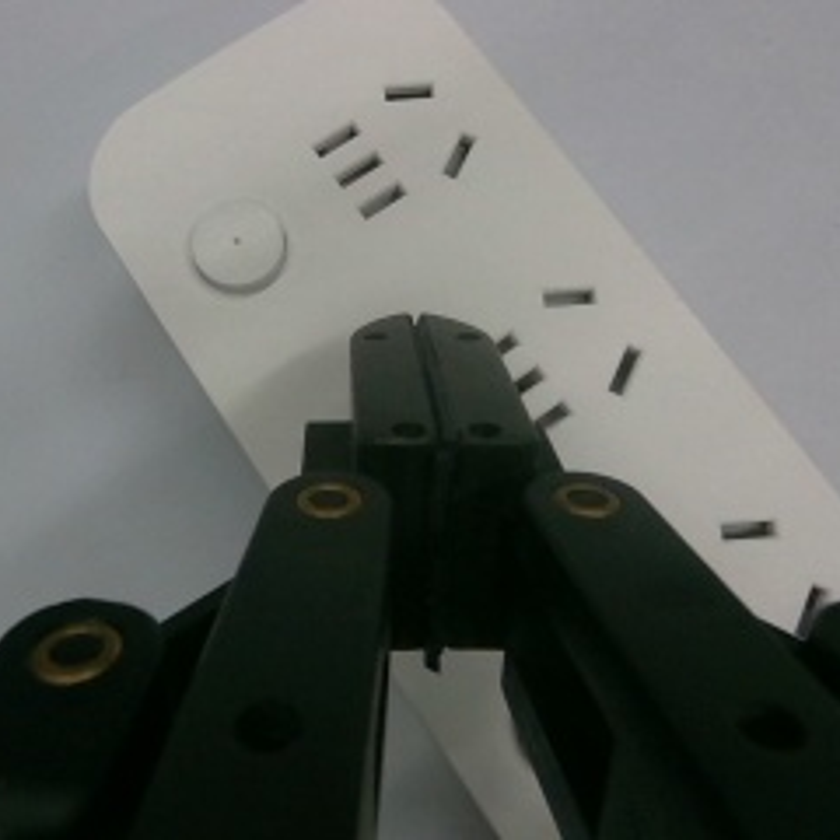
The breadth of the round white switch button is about 1.4 cm.
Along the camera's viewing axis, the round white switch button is 11.5 cm out.
